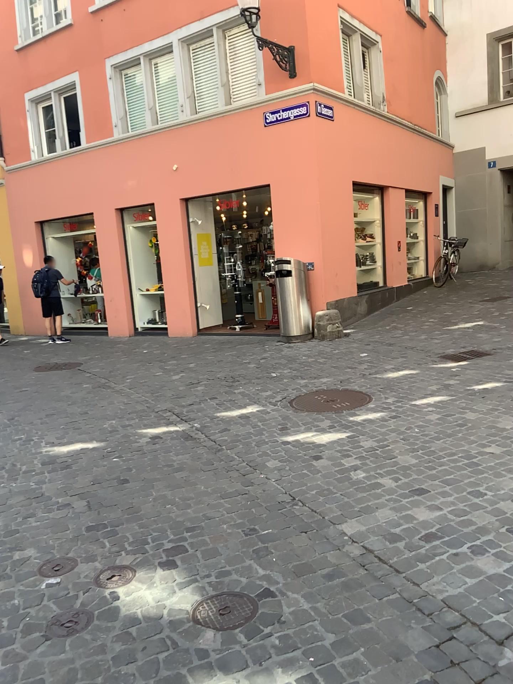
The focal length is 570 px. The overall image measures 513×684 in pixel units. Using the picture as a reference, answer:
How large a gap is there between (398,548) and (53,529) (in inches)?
69.2

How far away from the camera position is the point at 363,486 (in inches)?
129

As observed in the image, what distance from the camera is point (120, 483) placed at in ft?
11.8

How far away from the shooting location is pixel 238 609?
2.20 metres

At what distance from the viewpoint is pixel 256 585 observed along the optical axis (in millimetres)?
2363

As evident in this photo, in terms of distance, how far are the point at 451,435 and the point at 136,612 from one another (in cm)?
249

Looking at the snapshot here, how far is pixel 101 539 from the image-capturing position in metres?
2.84

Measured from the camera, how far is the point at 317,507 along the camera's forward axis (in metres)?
3.06

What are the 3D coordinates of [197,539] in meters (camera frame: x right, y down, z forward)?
(-0.29, 0.98, 2.79)

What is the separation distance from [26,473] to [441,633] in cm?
294

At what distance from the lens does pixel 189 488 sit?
3.45 metres

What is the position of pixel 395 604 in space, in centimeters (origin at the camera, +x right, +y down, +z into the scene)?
(52, 100, 217)

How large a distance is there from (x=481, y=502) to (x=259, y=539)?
114 centimetres

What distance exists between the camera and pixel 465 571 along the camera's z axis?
233 cm

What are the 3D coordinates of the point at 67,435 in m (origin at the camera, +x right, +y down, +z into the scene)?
(-1.60, 0.80, 4.78)

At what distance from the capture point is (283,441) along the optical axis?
4.23m
